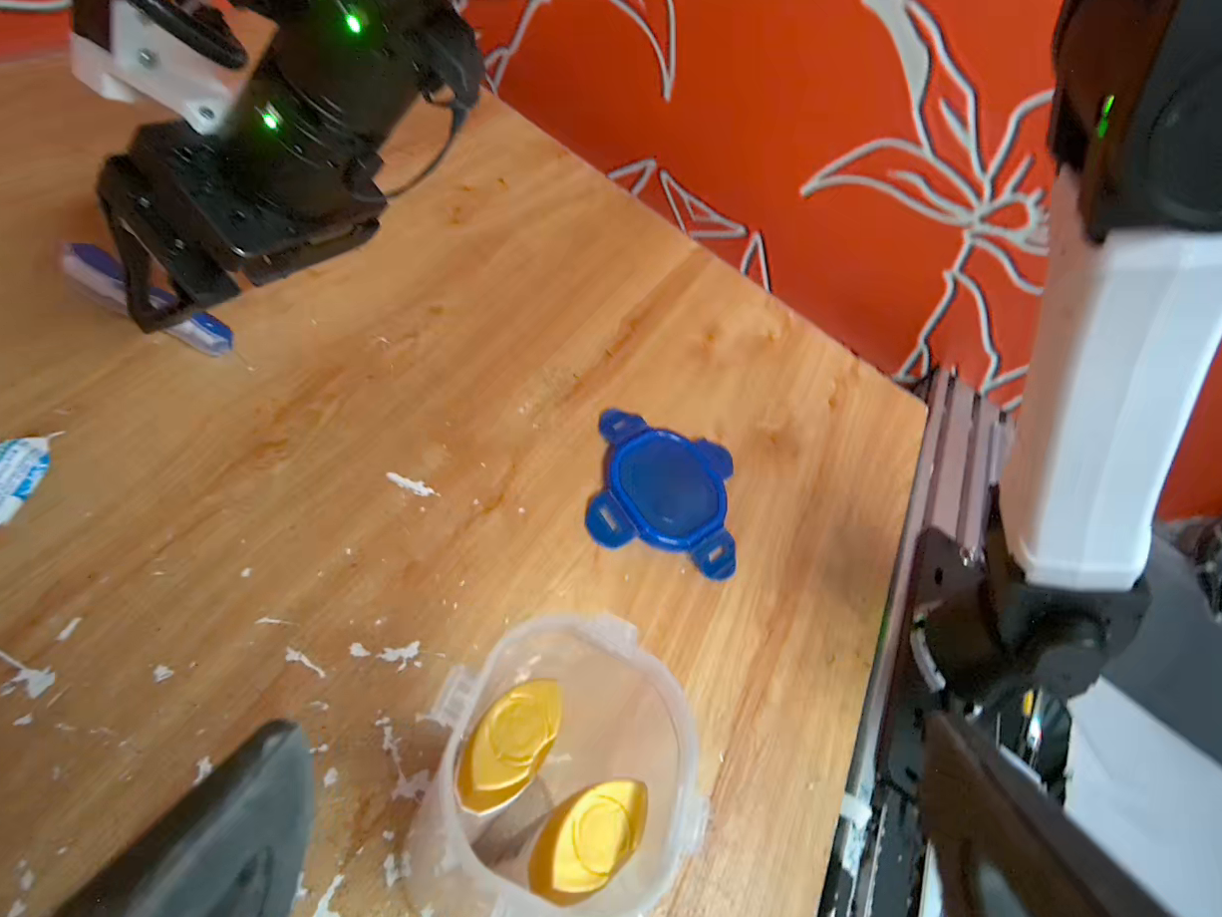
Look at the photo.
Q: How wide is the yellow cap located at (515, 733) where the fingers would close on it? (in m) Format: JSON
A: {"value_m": 0.024}
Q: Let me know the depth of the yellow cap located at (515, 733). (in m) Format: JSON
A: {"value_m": 0.214}
